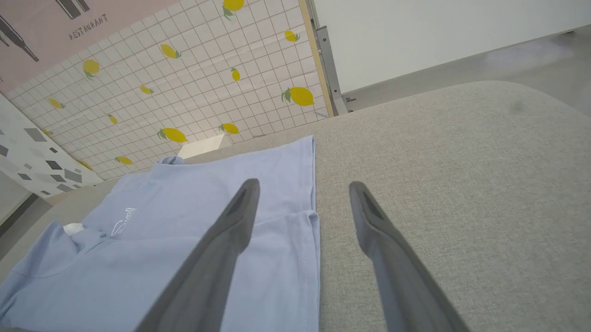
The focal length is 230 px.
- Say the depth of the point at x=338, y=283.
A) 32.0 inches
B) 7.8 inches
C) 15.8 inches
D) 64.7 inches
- B
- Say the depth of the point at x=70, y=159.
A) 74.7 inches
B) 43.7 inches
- B
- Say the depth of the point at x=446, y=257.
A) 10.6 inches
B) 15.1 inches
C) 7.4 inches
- C
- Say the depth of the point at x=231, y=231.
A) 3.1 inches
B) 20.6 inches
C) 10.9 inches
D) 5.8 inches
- A
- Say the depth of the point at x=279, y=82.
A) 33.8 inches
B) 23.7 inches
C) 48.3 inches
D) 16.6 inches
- A
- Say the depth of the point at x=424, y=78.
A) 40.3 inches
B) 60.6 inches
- A
